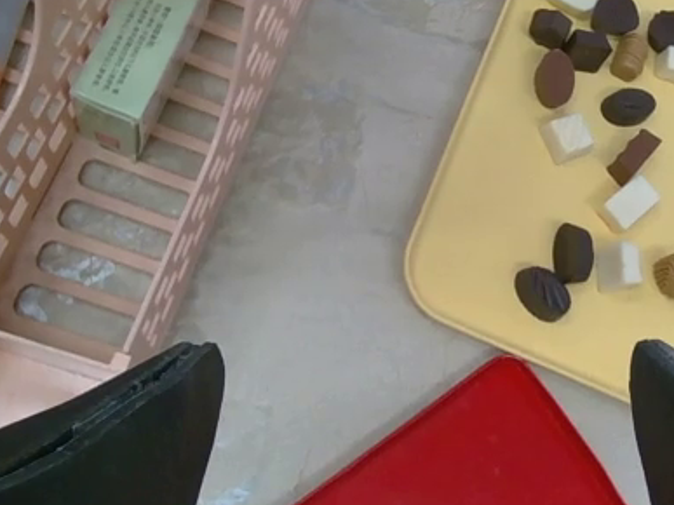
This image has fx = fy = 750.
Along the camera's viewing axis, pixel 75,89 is 14.4 inches out.
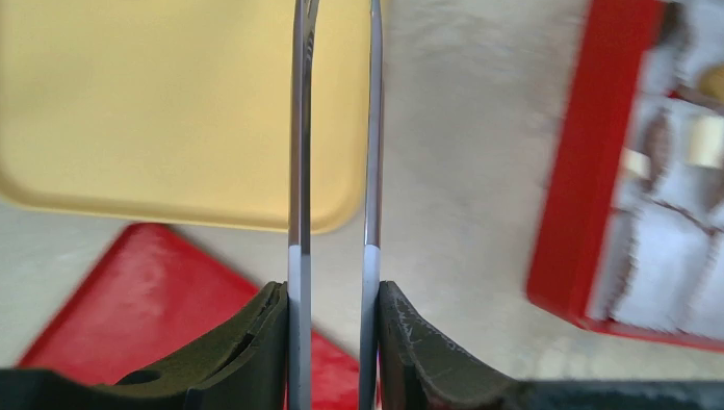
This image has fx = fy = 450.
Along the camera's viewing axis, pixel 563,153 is 12.2 inches out.
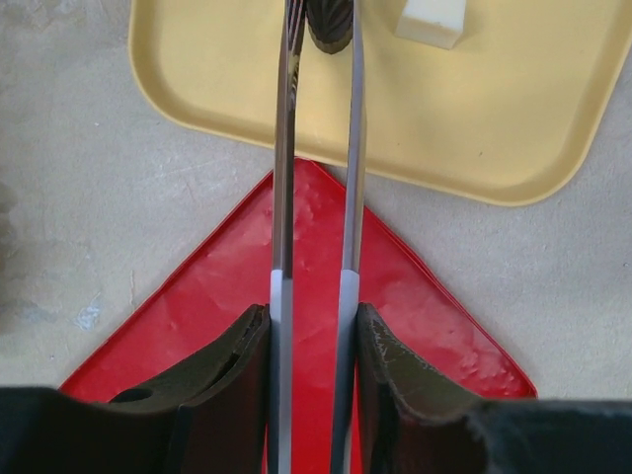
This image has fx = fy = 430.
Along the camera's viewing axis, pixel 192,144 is 8.9 inches out.
